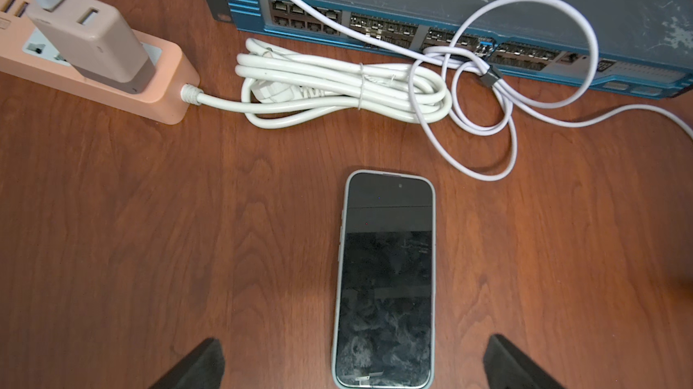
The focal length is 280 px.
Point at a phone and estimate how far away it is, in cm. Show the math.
Pixel: (384, 285)
Endpoints: (337, 281), (435, 282)
Apparent size = √((435 - 337)² + (282 - 281)²) = 98 px
Actual size ≈ 7.4 cm
Depth = focal length × actual size / apparent size = 280 × 7.4 / 98 = 21.1 cm
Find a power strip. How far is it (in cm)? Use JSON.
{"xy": [169, 76], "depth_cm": 19.8}
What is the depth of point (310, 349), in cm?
19.8
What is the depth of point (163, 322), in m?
0.190
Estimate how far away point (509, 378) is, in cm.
8.1
